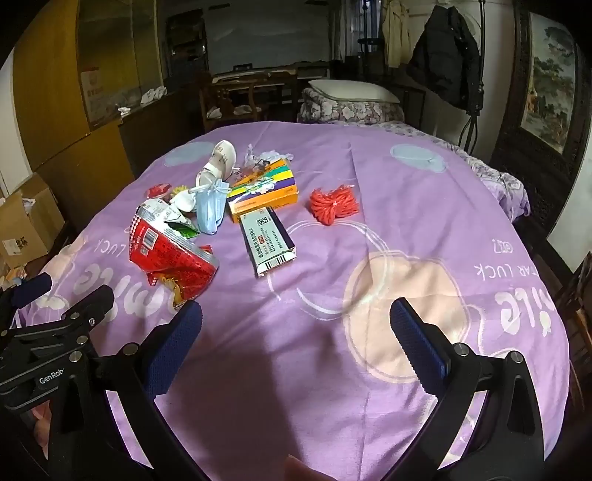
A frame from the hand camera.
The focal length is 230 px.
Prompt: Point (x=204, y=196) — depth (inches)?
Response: 11.2 in, roughly.

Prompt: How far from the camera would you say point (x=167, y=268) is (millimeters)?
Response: Around 213 mm.

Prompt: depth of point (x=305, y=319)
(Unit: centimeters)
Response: Somewhere near 20.5 cm.

